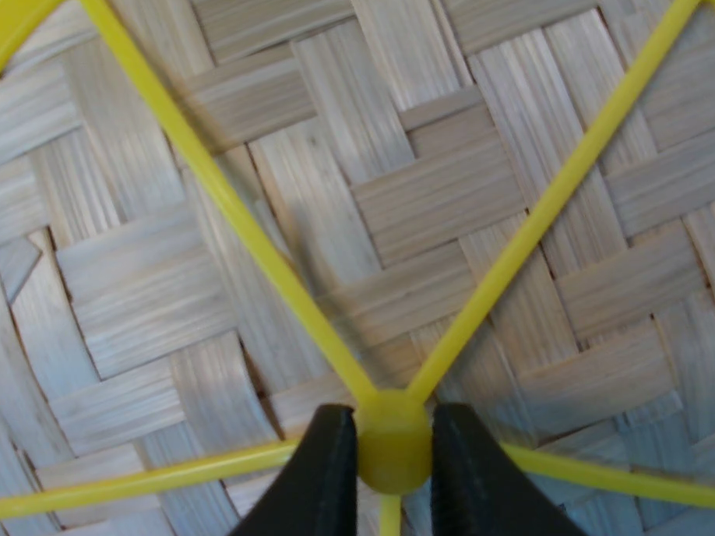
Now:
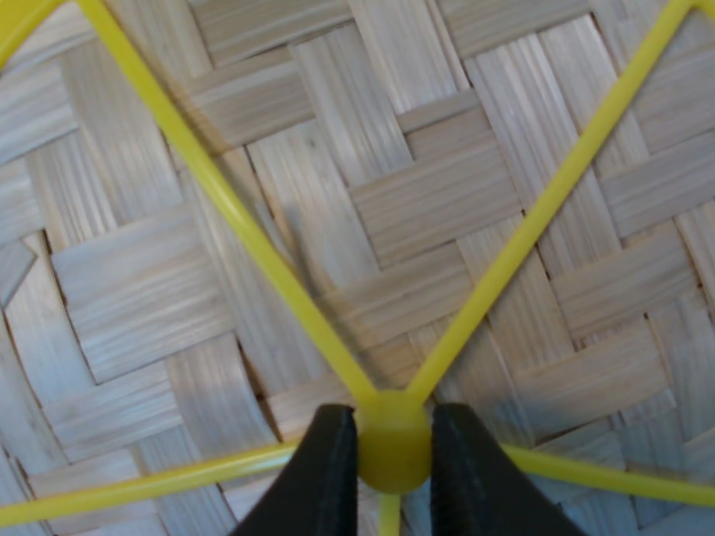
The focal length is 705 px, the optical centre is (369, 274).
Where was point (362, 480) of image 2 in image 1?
moved
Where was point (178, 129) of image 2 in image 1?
moved
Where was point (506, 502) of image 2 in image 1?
on the gripper
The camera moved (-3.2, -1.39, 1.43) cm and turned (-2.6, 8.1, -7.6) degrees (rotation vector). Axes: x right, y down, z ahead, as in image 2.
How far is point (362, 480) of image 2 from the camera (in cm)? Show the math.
Same point in image 1: it moved, so can't triangulate
Depth by eye ~ 12.8 cm
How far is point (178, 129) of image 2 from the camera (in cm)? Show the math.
Same point in image 1: it moved, so can't triangulate
Depth by eye ~ 13.0 cm
